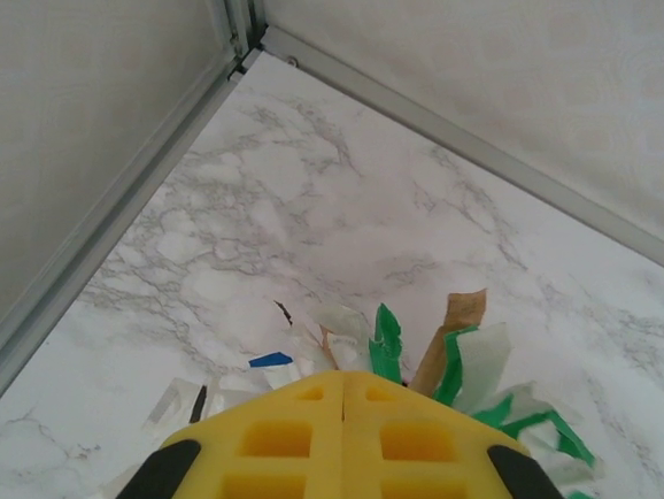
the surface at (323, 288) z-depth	0.344 m
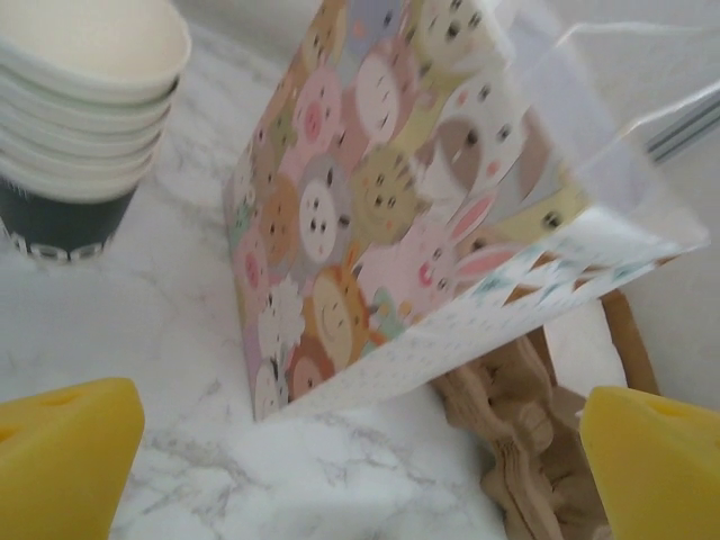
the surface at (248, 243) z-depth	0.345 m
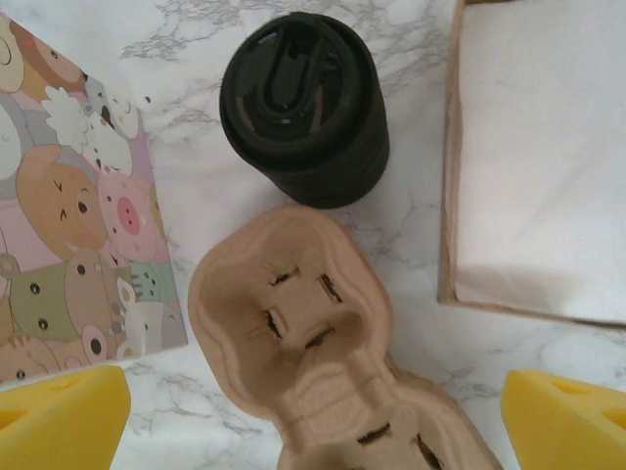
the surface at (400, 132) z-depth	0.277 m
